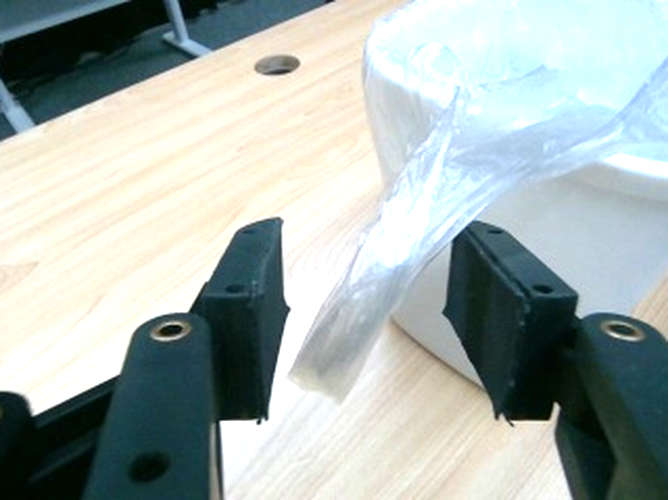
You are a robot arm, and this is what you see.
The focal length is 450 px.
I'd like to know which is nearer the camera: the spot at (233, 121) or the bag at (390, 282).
Of the spot at (233, 121) and the bag at (390, 282), the lower depth value goes to the bag at (390, 282).
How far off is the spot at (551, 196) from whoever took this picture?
Relative to the camera, the spot at (551, 196) sits at a depth of 12.2 centimeters.
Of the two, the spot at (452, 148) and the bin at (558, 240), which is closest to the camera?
For the spot at (452, 148) versus the bin at (558, 240), closer to the camera is the spot at (452, 148).
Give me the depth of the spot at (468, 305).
Measured from the camera, the spot at (468, 305) is 9.7 centimeters away.
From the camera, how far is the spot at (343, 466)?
The camera depth at the spot at (343, 466) is 21.2 centimeters.
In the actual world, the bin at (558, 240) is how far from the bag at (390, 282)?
A string stretched from the bin at (558, 240) to the bag at (390, 282) would measure 7.1 centimeters.
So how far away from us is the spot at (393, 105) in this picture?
Along the camera's viewing axis, the spot at (393, 105) is 13.8 centimeters out.
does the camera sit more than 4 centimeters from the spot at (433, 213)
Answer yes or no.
Yes.
